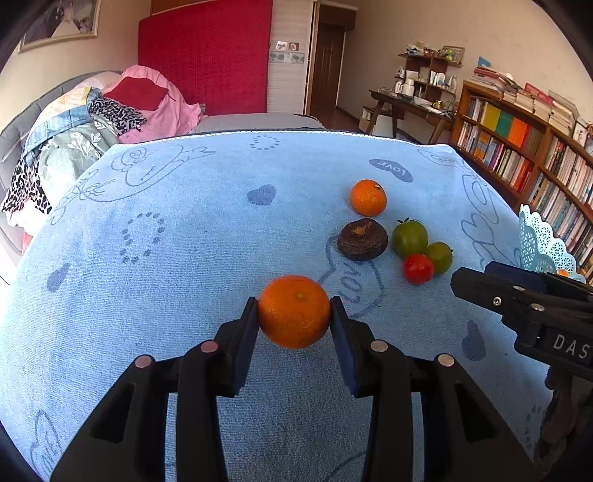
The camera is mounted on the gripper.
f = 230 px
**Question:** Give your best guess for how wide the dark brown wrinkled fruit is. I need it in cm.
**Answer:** 3.8 cm

